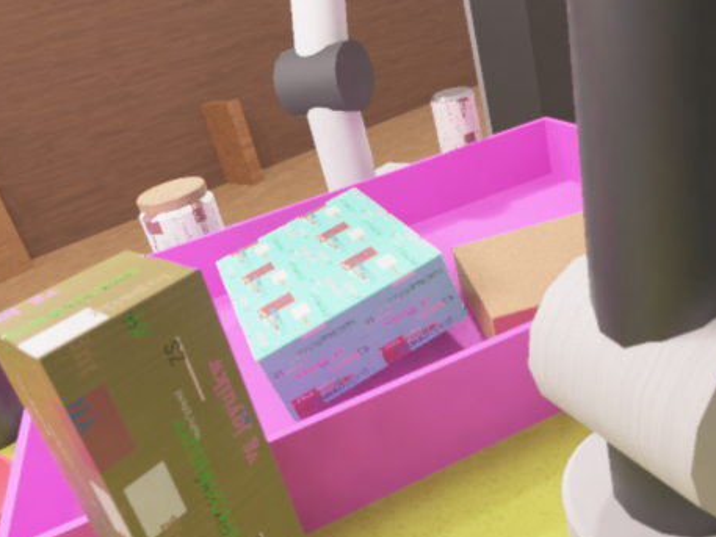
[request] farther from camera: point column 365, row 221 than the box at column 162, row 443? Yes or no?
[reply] Yes
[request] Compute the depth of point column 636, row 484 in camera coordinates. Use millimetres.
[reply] About 324 millimeters.
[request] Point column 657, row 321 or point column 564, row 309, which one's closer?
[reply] point column 657, row 321
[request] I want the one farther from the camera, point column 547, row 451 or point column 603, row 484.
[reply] It would be point column 547, row 451.
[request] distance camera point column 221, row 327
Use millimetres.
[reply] The camera is 305 millimeters from point column 221, row 327.
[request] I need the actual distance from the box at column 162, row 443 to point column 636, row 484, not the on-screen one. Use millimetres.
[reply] approx 218 millimeters
